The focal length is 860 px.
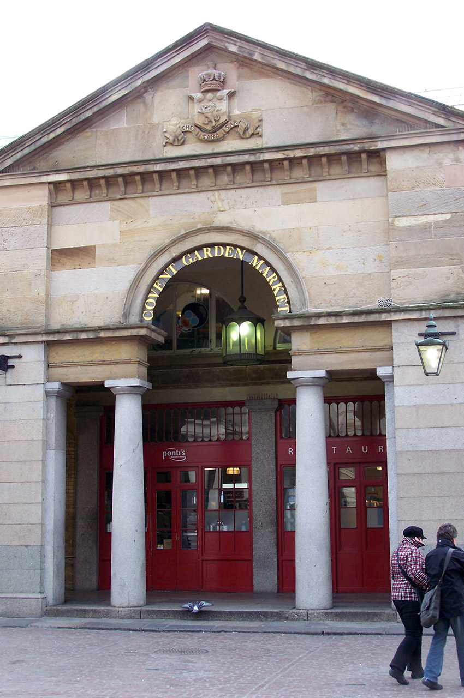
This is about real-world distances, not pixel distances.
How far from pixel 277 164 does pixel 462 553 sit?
7.73 metres

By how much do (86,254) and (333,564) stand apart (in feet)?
24.2

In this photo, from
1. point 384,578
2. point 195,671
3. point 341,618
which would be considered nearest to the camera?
point 195,671

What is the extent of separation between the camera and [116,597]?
13977mm

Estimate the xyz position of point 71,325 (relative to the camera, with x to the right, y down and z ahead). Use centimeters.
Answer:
(-279, -41, 1493)

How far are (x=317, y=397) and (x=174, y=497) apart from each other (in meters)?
4.89

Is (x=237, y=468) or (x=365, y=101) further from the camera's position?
(x=237, y=468)

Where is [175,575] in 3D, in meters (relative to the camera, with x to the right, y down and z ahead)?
(-1.13, 4.53, 17.09)

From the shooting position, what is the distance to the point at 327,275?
1398 cm

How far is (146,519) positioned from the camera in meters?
17.4

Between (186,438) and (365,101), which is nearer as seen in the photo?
(365,101)

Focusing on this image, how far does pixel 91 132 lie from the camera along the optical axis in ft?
50.5

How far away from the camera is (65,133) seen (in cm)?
1538

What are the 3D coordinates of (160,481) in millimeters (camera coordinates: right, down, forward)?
(-1466, 2714, 17484)

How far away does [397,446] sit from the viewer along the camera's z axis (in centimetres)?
1308

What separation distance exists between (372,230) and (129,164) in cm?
434

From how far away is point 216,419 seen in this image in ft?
56.9

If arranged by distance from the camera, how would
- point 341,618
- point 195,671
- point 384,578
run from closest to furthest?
1. point 195,671
2. point 341,618
3. point 384,578

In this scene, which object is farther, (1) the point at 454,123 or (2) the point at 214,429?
(2) the point at 214,429

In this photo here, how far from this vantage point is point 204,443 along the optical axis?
56.6ft

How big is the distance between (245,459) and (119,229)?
523 centimetres

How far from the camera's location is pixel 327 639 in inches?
473

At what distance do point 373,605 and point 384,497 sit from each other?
267 centimetres
